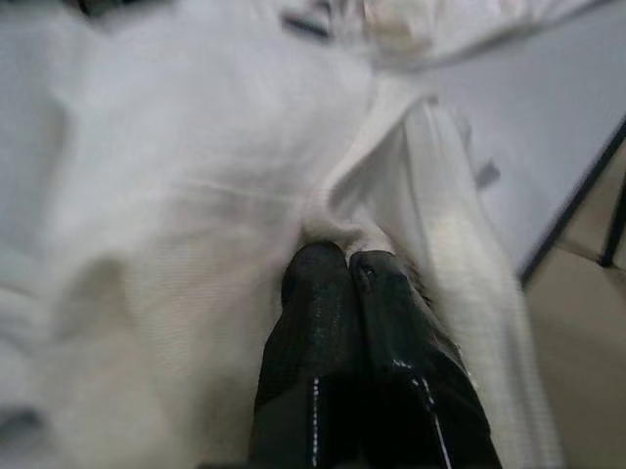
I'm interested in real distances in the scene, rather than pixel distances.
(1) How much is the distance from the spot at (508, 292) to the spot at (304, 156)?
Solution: 2.4 inches
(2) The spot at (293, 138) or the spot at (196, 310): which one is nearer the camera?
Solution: the spot at (196, 310)
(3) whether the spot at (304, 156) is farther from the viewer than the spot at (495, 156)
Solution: no
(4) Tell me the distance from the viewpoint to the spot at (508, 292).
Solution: 3.7 inches
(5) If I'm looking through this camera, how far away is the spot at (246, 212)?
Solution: 3.5 inches
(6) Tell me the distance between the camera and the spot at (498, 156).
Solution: 5.7 inches
